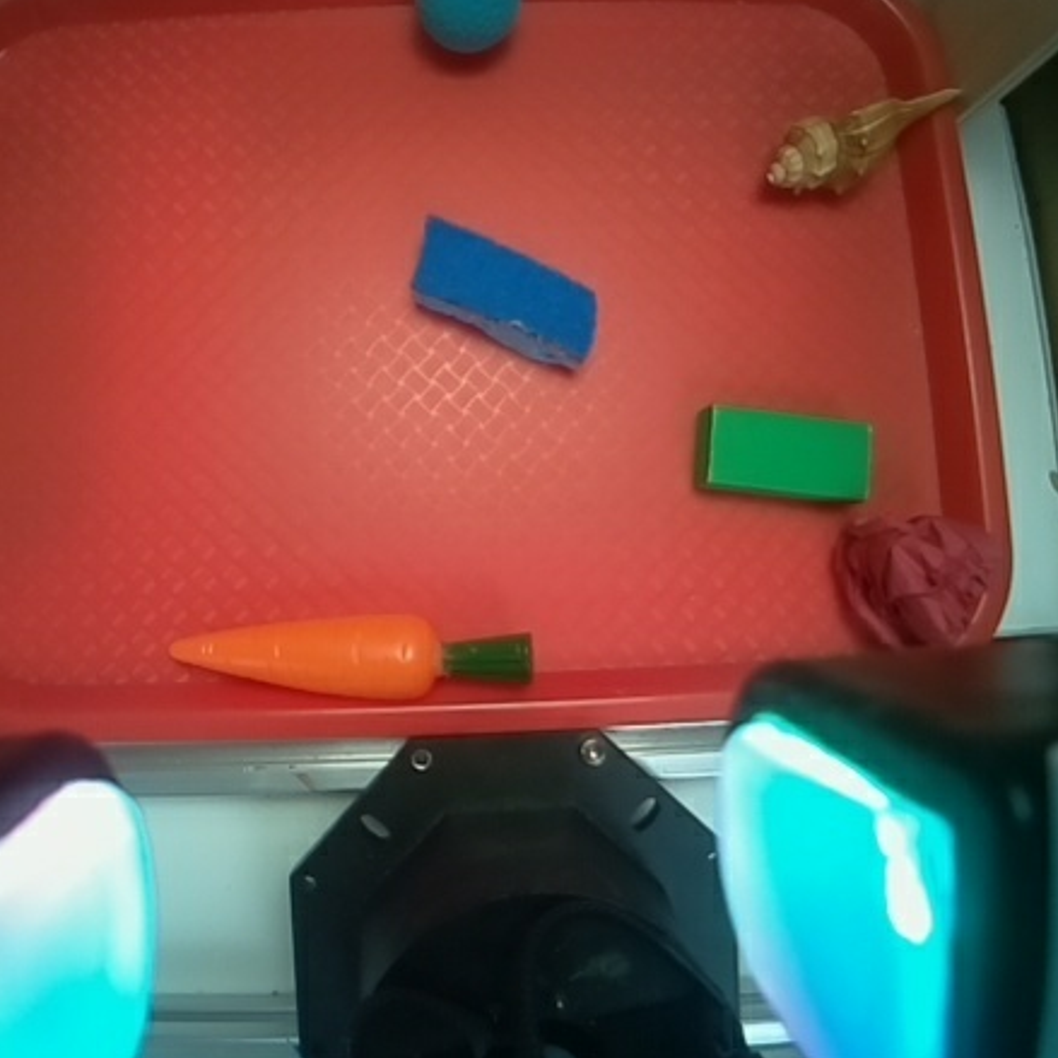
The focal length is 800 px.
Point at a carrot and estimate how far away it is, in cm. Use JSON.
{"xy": [341, 656], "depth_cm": 26.0}
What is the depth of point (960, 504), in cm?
27.9
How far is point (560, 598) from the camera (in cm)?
27.9
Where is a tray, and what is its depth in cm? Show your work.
Position in the image: (75, 394)
Endpoints: (433, 51), (452, 728)
Size in the image = sqrt((452 - 433)**2 + (728 - 51)**2) = 677 px
Physical size ~ 24.7 cm
Distance = focal length * physical size / size in the image = 800 * 24.7 / 677 = 29.2 cm
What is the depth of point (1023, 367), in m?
0.290
